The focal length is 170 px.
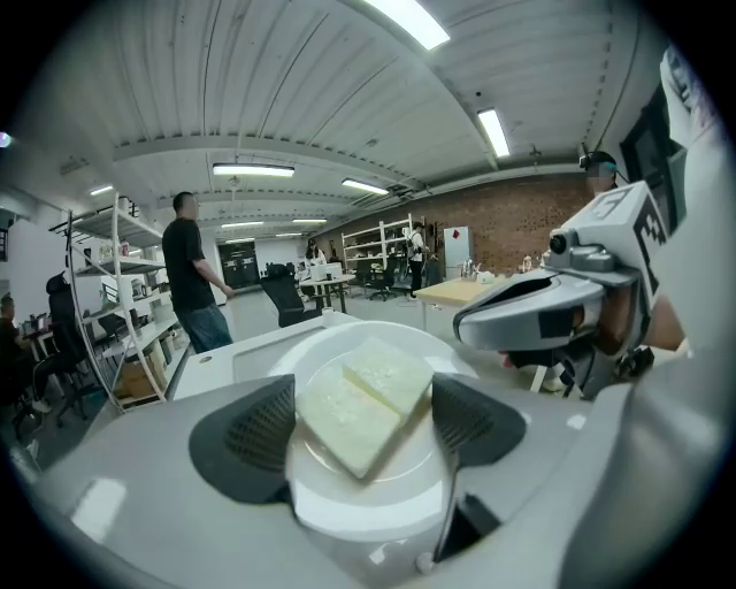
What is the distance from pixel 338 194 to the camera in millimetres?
4202

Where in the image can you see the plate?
(358, 512)

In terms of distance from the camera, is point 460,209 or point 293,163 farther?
point 460,209

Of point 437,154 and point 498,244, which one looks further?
point 498,244

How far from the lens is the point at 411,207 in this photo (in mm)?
4187

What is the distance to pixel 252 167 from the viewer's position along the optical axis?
1693 mm

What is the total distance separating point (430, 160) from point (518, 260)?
2534 millimetres

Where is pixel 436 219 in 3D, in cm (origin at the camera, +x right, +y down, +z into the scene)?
(163.9, -176.7, 378.5)

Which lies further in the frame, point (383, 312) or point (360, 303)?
point (360, 303)

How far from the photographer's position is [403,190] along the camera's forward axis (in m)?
3.809

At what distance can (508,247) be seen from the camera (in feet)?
9.209

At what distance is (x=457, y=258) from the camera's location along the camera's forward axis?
3.114 meters

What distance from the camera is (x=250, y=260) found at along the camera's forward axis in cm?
504.3

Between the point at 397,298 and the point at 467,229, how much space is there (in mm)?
2023

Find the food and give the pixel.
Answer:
[366,397]

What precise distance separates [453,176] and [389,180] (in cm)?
158.7

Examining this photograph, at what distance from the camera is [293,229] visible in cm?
525.5

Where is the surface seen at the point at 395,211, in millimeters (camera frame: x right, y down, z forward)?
(769, -2303, 4553)

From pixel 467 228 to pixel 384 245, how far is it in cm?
213.2
